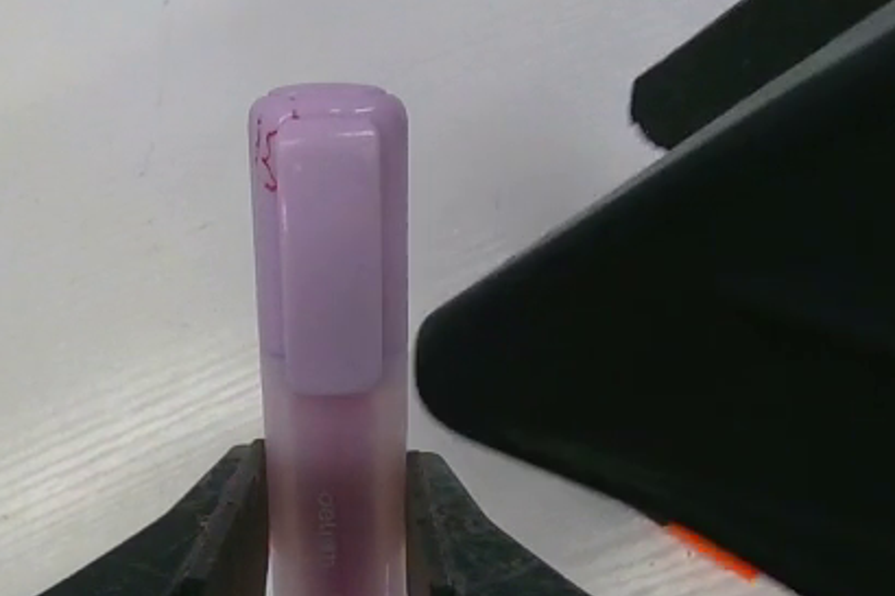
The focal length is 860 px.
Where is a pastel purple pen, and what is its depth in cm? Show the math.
Location: (328, 494)
Endpoints: (265, 421), (404, 421)
Apparent size = 404 − 265 = 139 px
Physical size ≈ 2.3 cm
Depth = focal length × physical size / apparent size = 860 × 2.3 / 139 = 14.2 cm
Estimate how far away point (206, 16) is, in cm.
28.4
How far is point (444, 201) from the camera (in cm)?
28.0
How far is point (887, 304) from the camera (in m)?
0.064
